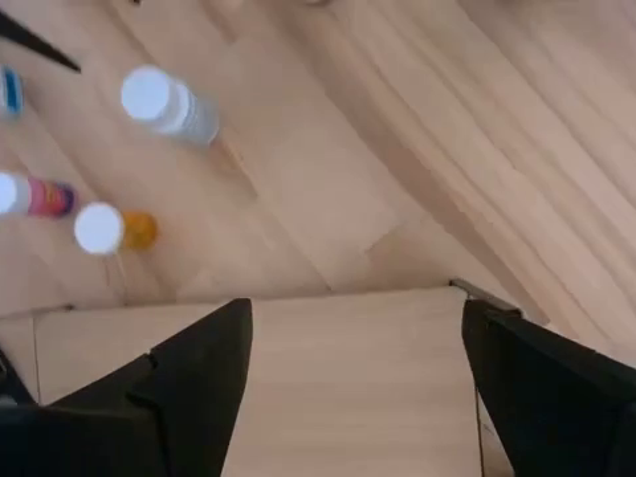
Question: Tell me the distance from the viewpoint to the surface at 567,347.
Answer: 77 millimetres

Question: Tell me the distance from the viewpoint to the surface at 64,84.
Answer: 461 millimetres

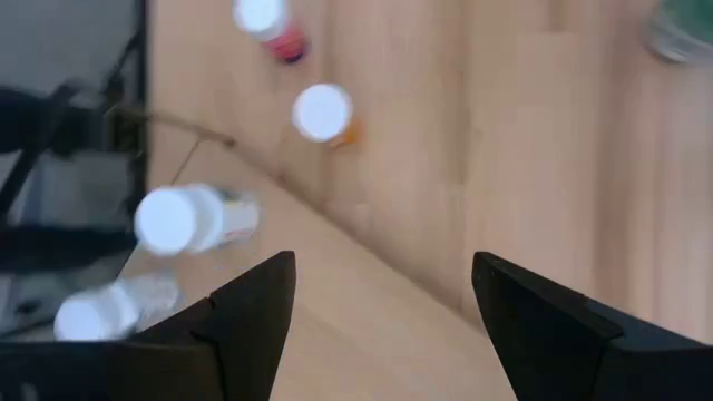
Question: Tell me the distance from the viewpoint to the surface at 248,101.
Answer: 372 millimetres

Question: Tell me the distance from the viewpoint to the surface at 353,124.
Answer: 323 millimetres

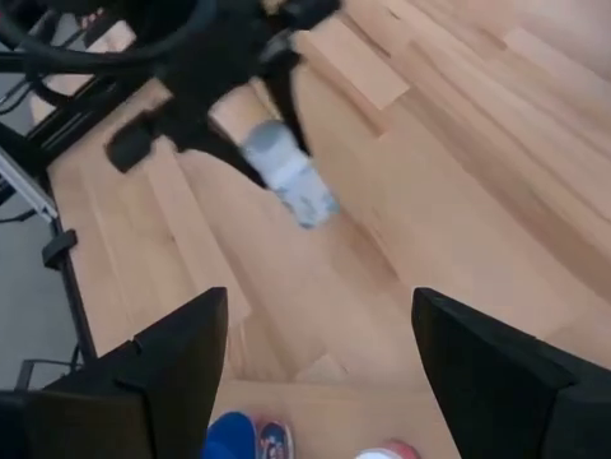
Question: Tell me the distance from the viewpoint to the surface at 152,119.
Answer: 266 millimetres

Question: Tell me the distance from the viewpoint to the surface at 451,22.
Answer: 467 millimetres

